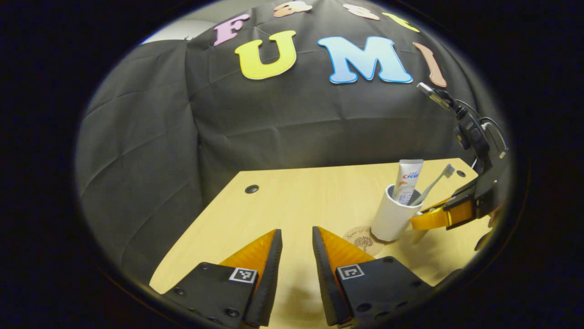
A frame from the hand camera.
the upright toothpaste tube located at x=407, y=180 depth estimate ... 0.185 metres.
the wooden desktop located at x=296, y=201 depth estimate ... 0.416 metres.
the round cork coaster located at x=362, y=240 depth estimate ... 0.246 metres.
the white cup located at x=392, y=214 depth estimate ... 0.194 metres.
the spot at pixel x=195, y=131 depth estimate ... 0.755 metres.
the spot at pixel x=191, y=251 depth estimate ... 0.250 metres.
